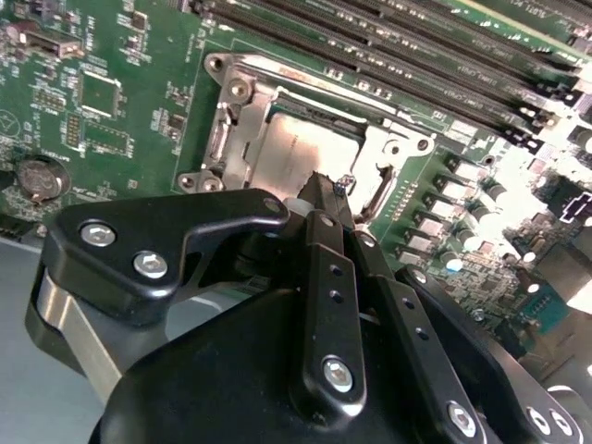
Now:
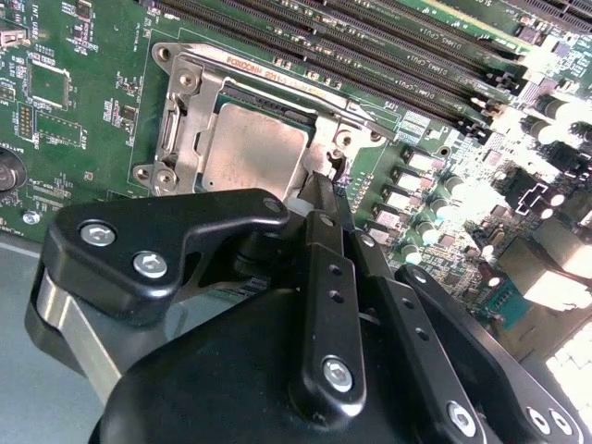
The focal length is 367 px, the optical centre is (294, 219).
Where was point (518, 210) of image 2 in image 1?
[562, 218]
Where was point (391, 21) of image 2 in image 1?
[444, 33]
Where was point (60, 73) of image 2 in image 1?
[111, 83]
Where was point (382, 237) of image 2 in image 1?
[424, 244]
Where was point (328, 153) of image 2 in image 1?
[377, 162]
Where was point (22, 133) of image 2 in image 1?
[69, 142]
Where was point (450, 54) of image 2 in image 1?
[502, 65]
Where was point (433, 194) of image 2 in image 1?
[475, 202]
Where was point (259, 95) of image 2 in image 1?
[310, 105]
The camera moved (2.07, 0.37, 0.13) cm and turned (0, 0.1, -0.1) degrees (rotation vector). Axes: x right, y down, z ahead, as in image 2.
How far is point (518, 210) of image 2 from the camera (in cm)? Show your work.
Match in image 1: (562, 218)
Lens distortion: small
Without the rotation = (562, 218) rotated by (0, -0.1, 0.1) degrees = (561, 218)
Shift in x = 561 − 518 = 43 px
Pixels from centre = 561 − 294 = 267 px
Depth = (focal length × move right − pixels from centre × move ahead) ÷ shift = (367 × 2.07 − 267 × 0.13) ÷ 43 = (759.69 − 34.71) ÷ 43 = 724.98 ÷ 43 = 16.9 cm
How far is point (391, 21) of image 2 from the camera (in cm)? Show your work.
Match in image 1: (444, 33)
Lens distortion: small
Without the rotation = (444, 33) rotated by (0, -0.1, 0.1) degrees = (444, 33)
Shift in x = 444 − 391 = 53 px
Pixels from centre = 444 − 294 = 150 px
Depth = (focal length × move right − pixels from centre × move ahead) ÷ shift = (367 × 2.07 − 150 × 0.13) ÷ 53 = (759.69 − 19.5) ÷ 53 = 740.19 ÷ 53 = 14.0 cm
